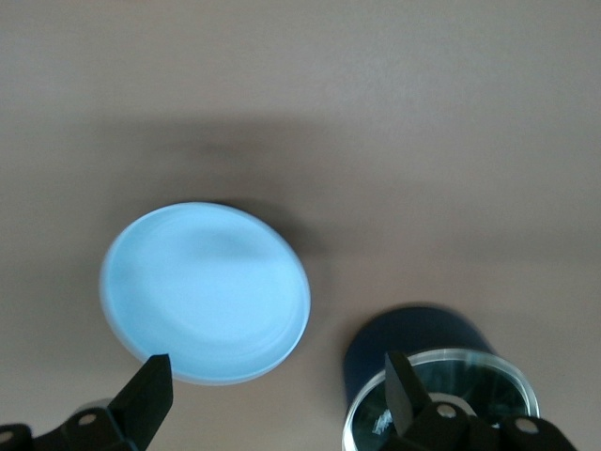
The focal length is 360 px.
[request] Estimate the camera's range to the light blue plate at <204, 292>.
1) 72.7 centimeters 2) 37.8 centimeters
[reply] 2) 37.8 centimeters
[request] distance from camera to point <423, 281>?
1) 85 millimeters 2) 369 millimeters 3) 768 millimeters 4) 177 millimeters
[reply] 2) 369 millimeters
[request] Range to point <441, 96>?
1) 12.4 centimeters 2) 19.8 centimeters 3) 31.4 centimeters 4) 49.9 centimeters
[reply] 3) 31.4 centimeters
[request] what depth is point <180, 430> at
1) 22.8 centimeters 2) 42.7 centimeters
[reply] 2) 42.7 centimeters
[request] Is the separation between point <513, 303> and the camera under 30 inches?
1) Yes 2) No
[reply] 1) Yes
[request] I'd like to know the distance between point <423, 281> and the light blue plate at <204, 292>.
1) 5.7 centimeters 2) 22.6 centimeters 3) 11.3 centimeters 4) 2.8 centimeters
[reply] 2) 22.6 centimeters
